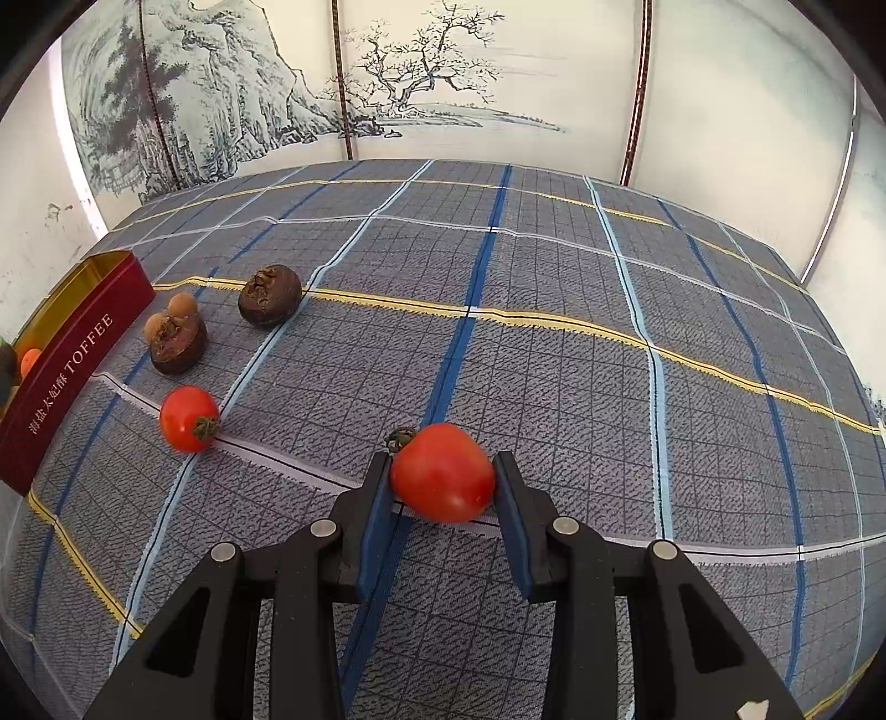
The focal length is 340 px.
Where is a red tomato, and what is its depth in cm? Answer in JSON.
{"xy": [441, 473], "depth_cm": 10.0}
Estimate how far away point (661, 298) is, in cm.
19.9
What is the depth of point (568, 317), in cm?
18.3
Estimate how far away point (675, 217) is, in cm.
30.7
